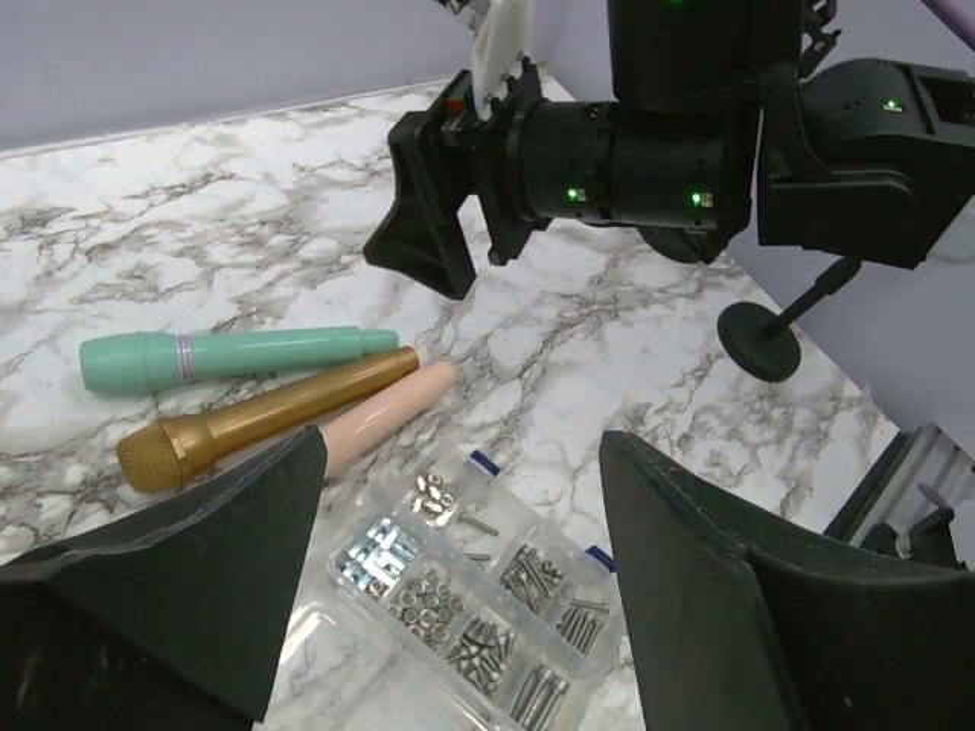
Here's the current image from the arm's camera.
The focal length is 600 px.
What direction should the gripper shift laterally to get closer to the pink microphone @ column 381, row 414? -> left
If the gripper stays perfectly still, does the gold microphone @ column 168, row 453 have to move to the right to line up with it? Return a boolean. -> true
Would a 26 cm forward shift leave the gripper's fingertips short of the pink microphone @ column 381, row 414? Return a boolean. -> false
